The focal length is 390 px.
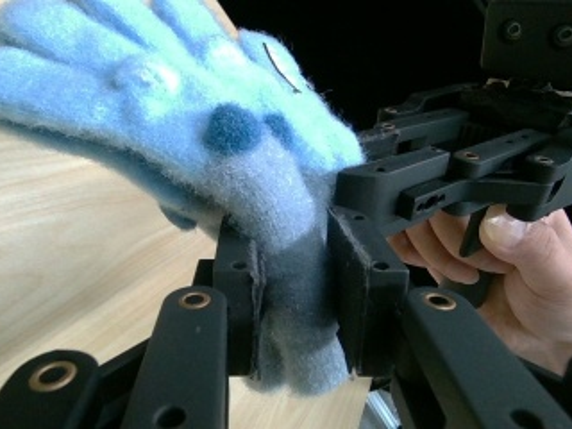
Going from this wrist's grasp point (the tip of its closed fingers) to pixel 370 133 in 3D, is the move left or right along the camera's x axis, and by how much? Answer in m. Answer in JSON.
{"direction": "right", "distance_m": 0.030}

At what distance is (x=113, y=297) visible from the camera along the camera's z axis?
0.707 feet

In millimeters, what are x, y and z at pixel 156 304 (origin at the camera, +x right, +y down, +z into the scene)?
(-81, 56, 236)

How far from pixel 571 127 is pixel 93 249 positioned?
0.233 meters

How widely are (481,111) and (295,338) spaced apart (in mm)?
142

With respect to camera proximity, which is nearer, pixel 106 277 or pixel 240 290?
pixel 240 290

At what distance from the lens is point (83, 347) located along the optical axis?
0.189m

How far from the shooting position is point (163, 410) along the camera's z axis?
0.041 m

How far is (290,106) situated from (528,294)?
157mm

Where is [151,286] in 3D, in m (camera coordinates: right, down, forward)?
(-0.085, 0.046, 0.239)

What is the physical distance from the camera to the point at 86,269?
0.211 metres

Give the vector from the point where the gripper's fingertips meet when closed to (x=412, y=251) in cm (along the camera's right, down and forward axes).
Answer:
(6.5, 1.2, 9.7)

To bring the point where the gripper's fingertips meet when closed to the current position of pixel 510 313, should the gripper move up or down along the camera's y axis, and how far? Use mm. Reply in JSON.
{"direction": "down", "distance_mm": 43}

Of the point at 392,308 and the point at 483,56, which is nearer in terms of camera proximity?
the point at 392,308

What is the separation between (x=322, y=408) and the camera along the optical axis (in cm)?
30.7

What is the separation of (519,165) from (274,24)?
515 mm

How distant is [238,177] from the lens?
0.082 meters

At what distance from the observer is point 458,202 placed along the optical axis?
13.3cm

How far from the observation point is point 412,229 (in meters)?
0.200

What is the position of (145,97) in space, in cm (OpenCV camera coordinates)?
(-2.9, -2.4, 7.9)

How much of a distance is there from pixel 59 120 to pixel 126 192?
19.7 centimetres

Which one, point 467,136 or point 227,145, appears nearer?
point 227,145

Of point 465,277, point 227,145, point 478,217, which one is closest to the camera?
point 227,145

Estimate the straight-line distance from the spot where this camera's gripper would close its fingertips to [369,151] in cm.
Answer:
4.8

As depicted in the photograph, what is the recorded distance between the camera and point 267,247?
0.271 feet

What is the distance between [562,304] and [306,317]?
161 millimetres

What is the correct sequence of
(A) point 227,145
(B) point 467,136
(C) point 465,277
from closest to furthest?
(A) point 227,145 < (B) point 467,136 < (C) point 465,277
